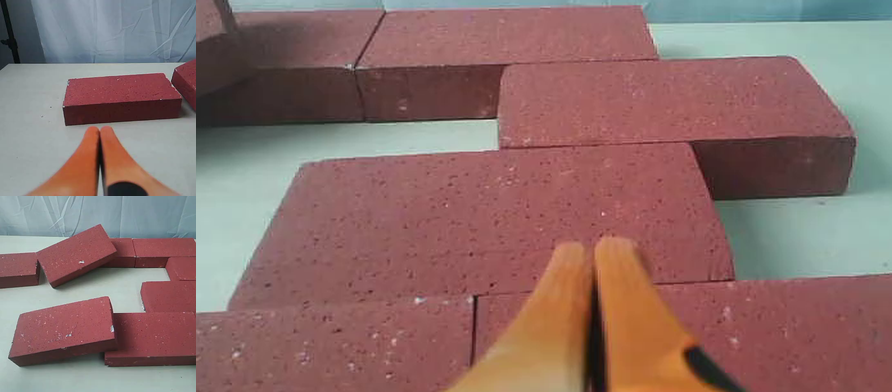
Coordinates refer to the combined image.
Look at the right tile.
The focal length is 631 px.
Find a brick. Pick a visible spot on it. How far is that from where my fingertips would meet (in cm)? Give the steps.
Where the fingertips would meet: pixel (597, 288), depth ≈ 12.0 cm
Brick: pixel (501, 216), depth ≈ 33.8 cm
Forward = object depth - fingertip depth = 33.8 - 12.0 = 21.8 cm
Right of the fingertips ≈ -5.2 cm
Down from the fingertips ≈ 1.9 cm
Straight-line distance = √(forward² + right² + down²) = √(21.8² + (-5.2)² + 1.9²) = 22.5 cm
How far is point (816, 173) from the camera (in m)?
0.42
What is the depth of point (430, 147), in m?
0.48
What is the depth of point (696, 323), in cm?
27.7
